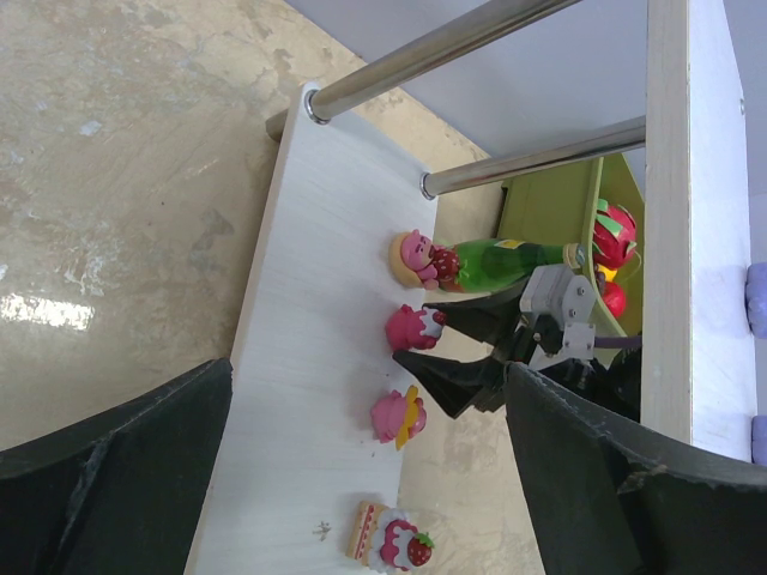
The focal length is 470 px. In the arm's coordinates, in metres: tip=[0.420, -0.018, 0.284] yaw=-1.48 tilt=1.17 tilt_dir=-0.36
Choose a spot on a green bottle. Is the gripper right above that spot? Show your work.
Green bottle: pixel (491, 264)
Spot straight below the gripper: (102, 359)
Error right in the picture: about 0.384 m
Error up in the picture: about 0.115 m
Picture right, in the arm's axes = (cos(yaw), sin(yaw)) = (cos(-1.48), sin(-1.48)) = (0.091, -0.996)
Picture up, in the arm's axes = (-sin(yaw), cos(yaw)) = (0.996, 0.091)
Move = error right * picture right + error up * picture up = 0.384 * (0.091, -0.996) + 0.115 * (0.996, 0.091) = (0.149, -0.372) m
Goal = tip + move = (0.420, -0.018) + (0.149, -0.372) = (0.569, -0.390) m
Distance to move = sqrt(0.149^2 + (-0.372)^2) = 0.401 m
Lined up (within 0.02 m)? 0.401 >= 0.02, so no
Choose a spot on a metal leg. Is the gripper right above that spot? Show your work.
Metal leg: pixel (477, 26)
Spot straight below the gripper: (102, 359)
Error right in the picture: about 0.135 m
Error up in the picture: about 0.217 m
Picture right, in the arm's axes = (cos(yaw), sin(yaw)) = (cos(-1.48), sin(-1.48)) = (0.091, -0.996)
Picture up, in the arm's axes = (-sin(yaw), cos(yaw)) = (0.996, 0.091)
Move = error right * picture right + error up * picture up = 0.135 * (0.091, -0.996) + 0.217 * (0.996, 0.091) = (0.228, -0.115) m
Goal = tip + move = (0.420, -0.018) + (0.228, -0.115) = (0.648, -0.133) m
Distance to move = sqrt(0.228^2 + (-0.115)^2) = 0.255 m
Lined up (within 0.02 m)? 0.255 >= 0.02, so no
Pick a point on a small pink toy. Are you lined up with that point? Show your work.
Small pink toy: pixel (411, 328)
Spot straight below the gripper: (102, 359)
Error right in the picture: about 0.226 m
Error up in the picture: about 0.030 m
Picture right, in the arm's axes = (cos(yaw), sin(yaw)) = (cos(-1.48), sin(-1.48)) = (0.091, -0.996)
Picture up, in the arm's axes = (-sin(yaw), cos(yaw)) = (0.996, 0.091)
Move = error right * picture right + error up * picture up = 0.226 * (0.091, -0.996) + 0.030 * (0.996, 0.091) = (0.050, -0.222) m
Goal = tip + move = (0.420, -0.018) + (0.050, -0.222) = (0.470, -0.240) m
Distance to move = sqrt(0.050^2 + (-0.222)^2) = 0.228 m
Lined up (within 0.02 m)? 0.228 >= 0.02, so no
